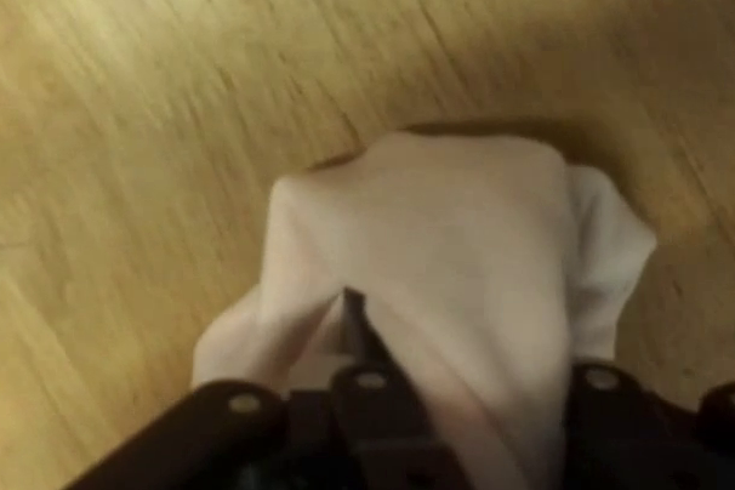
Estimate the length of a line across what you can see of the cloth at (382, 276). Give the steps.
True span ~ 5.6 cm
Opposite edges: (267, 221), (569, 366)
Span in pixels = sqrt((569 - 267)**2 + (366 - 221)**2) = 335 px
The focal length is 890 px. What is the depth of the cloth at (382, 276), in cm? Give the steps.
Depth = focal length * true span / span in pixels = 890 * 5.6 / 335 = 14.9 cm
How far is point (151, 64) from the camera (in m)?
0.182
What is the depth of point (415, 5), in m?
0.168
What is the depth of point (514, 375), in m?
0.129
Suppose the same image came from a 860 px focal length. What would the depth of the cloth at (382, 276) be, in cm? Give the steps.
Depth = focal length * true span / span in pixels = 860 * 5.6 / 335 = 14.4 cm
